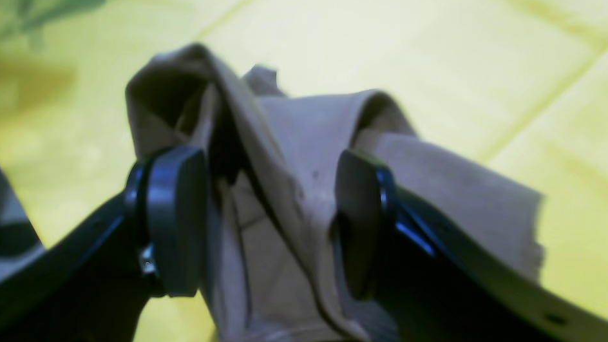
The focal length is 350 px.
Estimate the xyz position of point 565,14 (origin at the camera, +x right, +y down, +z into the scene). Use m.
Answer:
(0.203, -0.122, 0.304)

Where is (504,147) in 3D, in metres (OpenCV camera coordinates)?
(0.137, -0.015, 0.261)

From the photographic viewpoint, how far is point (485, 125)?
10.52 inches

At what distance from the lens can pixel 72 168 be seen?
10.12 inches

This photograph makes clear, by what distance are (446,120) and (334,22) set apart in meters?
0.122

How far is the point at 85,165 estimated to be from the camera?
25.8 centimetres

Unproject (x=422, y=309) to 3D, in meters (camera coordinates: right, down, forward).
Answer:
(0.024, 0.029, 0.075)

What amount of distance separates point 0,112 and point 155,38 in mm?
147

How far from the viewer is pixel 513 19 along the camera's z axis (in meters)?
0.303

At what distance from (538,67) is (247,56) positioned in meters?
0.220

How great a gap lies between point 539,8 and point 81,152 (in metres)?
0.381

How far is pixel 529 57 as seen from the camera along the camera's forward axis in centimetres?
28.9

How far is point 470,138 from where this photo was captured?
0.263 metres

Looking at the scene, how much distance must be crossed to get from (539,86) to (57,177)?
0.367 m

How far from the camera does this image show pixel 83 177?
0.835ft

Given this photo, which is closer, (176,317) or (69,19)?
(176,317)

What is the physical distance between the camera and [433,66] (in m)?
0.287

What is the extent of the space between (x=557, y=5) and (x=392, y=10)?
12.8 cm

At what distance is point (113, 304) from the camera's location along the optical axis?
7.0 centimetres

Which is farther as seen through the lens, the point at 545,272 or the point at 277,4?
the point at 277,4
